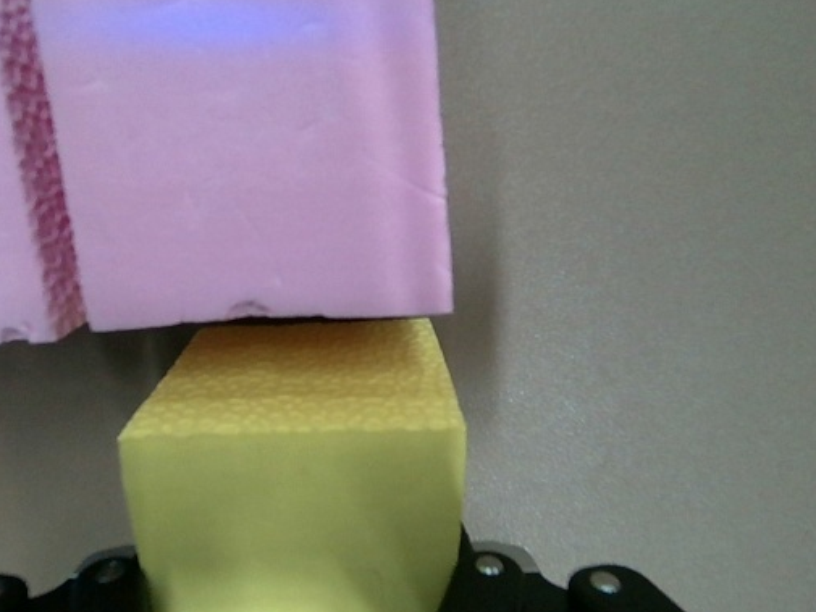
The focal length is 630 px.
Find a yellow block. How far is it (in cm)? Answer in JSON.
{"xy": [294, 456], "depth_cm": 10.3}
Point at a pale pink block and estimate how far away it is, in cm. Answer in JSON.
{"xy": [244, 96], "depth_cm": 9.5}
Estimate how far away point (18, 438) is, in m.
0.177
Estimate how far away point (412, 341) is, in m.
0.139
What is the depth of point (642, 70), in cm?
14.8
